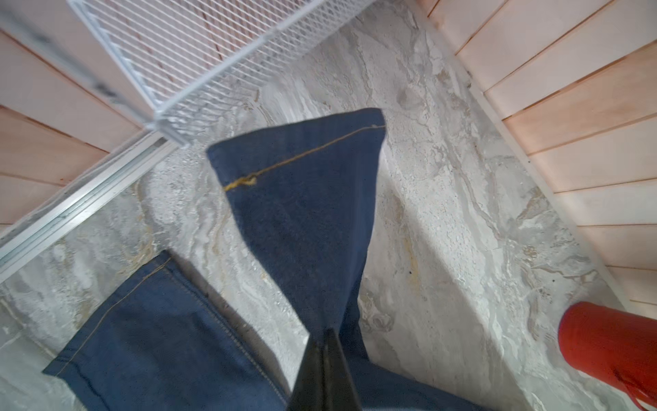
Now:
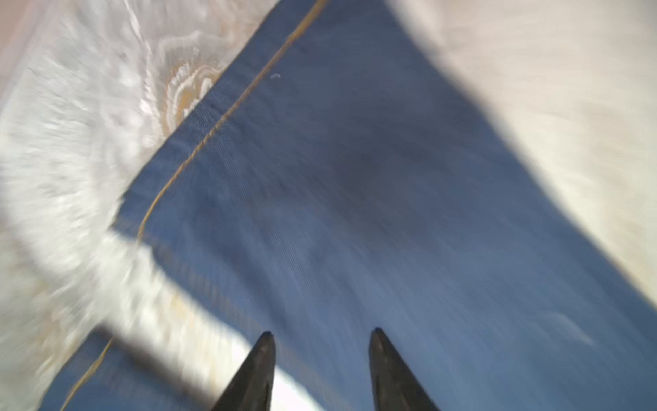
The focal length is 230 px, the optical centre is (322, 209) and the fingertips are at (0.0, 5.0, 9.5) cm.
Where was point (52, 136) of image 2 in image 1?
[184, 165]
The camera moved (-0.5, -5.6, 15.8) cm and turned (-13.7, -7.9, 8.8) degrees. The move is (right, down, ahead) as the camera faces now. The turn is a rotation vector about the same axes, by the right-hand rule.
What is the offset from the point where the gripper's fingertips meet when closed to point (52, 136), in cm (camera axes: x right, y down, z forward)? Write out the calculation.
In image 1: (184, 165)
Lens distortion: small
With the camera's turn undone = (184, 165) rotated by (13.7, 7.9, -8.8) degrees = (208, 130)
Parallax in x = 208 - 52 = 156 px
Pixels from centre = 208 - 322 = -114 px
Depth = (focal length × move right - pixels from centre × move ahead) / parallax = (230 × (-0.5) - (-114) × 15.8) / 156 = (-115 - (-1801.2)) / 156 = 1686.2 / 156 = 10.8 cm
Right of the camera = (x - centre x) × depth / focal length = (52 - 322) × 10.8 / 230 = -12.7 cm
Down from the camera = (y - centre y) × depth / focal length = (136 - 209) × 10.8 / 230 = -3.4 cm
From the fingertips = (right, down, depth) - fingertips = (-12.7, -3.4, 10.8) - (0.0, 5.0, 9.5) = (-12.7, -8.4, 1.3) cm
Would closing now pinch that exact spot? no
